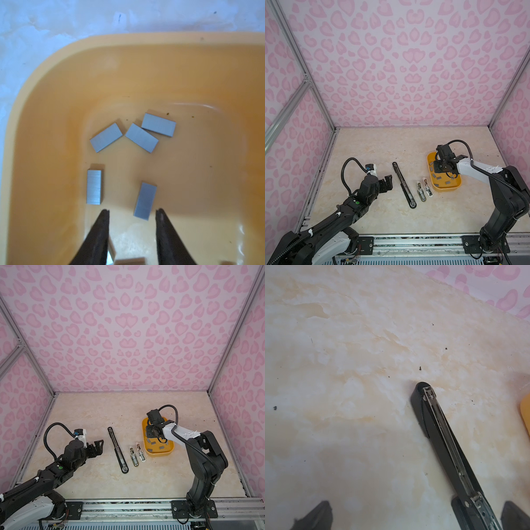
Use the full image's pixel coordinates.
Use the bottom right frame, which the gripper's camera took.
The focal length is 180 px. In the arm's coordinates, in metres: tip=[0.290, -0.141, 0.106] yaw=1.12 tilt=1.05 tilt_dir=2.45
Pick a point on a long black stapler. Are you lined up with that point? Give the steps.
Long black stapler: pixel (445, 438)
Going straight down, the gripper lands at: (373, 517)
Error right in the image ≈ 0.071 m
Error up in the image ≈ 0.076 m
Image right, in the arm's axes = (cos(yaw), sin(yaw)) = (cos(1.12), sin(1.12)) = (0.436, 0.900)
Image up, in the arm's axes = (-sin(yaw), cos(yaw)) = (-0.900, 0.436)
Move = error right * image right + error up * image up = 0.071 * (0.436, 0.900) + 0.076 * (-0.900, 0.436) = (-0.037, 0.097) m
New position = tip + move = (0.290, -0.141) + (-0.037, 0.097) = (0.253, -0.044) m
Distance to move = sqrt((-0.037)^2 + 0.097^2) = 0.104 m
Lined up (within 0.02 m)? 0.104 >= 0.02, so no
